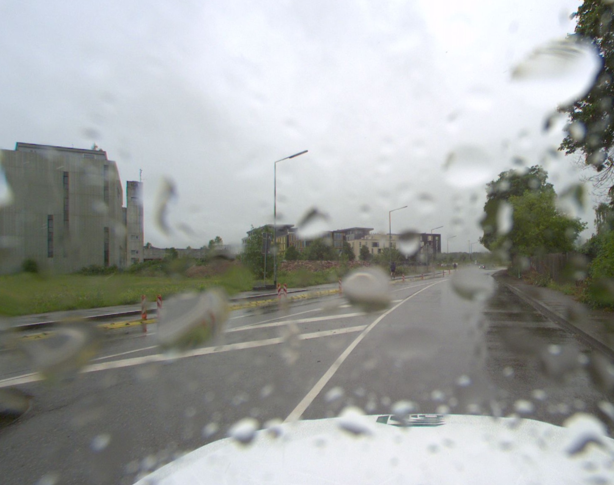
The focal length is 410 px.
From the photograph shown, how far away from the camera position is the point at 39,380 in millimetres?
6287

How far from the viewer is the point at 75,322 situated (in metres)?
14.4

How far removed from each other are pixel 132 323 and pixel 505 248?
116ft

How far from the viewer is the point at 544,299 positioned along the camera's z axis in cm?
1381

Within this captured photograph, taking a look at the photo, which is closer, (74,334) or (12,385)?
(12,385)

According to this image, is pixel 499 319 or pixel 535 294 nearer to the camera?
pixel 499 319

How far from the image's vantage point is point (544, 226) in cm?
3250

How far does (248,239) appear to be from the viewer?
135 ft

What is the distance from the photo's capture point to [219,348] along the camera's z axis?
25.3 feet

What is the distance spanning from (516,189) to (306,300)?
33383mm

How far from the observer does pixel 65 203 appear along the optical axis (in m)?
94.0

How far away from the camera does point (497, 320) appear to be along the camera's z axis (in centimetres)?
997

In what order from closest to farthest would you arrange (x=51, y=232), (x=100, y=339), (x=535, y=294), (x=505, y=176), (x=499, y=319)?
(x=499, y=319) → (x=100, y=339) → (x=535, y=294) → (x=505, y=176) → (x=51, y=232)

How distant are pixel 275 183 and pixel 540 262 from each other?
1952 cm

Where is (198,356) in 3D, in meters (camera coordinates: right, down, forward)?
(-1.66, 1.86, 7.28)

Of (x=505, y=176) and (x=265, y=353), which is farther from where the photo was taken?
(x=505, y=176)

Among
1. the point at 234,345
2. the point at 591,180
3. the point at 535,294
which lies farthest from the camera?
the point at 591,180

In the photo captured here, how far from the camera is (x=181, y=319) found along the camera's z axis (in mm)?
13529

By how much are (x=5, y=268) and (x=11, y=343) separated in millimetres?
93029

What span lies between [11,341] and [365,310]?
331 inches

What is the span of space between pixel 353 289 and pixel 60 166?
86111mm

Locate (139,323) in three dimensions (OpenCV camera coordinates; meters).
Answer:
(-4.45, 2.28, 12.97)

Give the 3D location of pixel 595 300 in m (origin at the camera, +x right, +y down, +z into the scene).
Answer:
(8.93, 1.74, 10.97)
